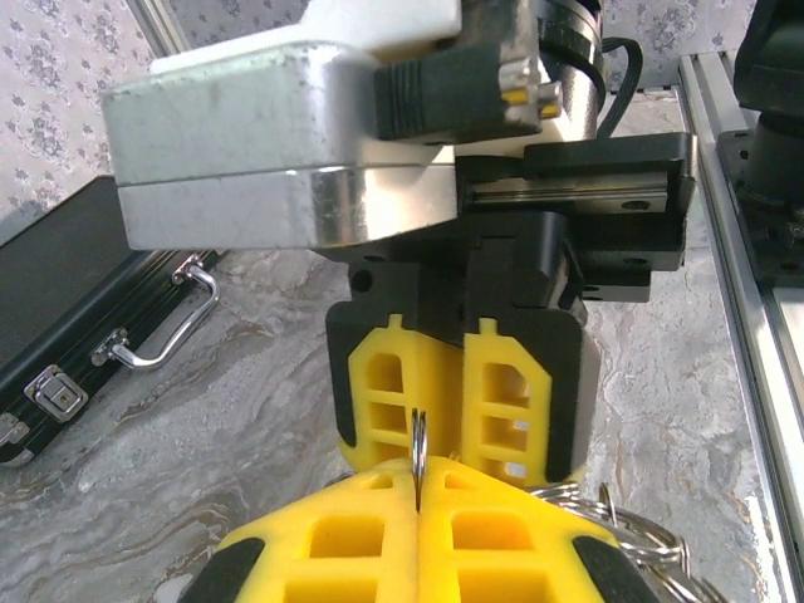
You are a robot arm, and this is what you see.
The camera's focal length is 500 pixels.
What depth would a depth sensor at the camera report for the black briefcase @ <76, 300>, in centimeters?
37.8
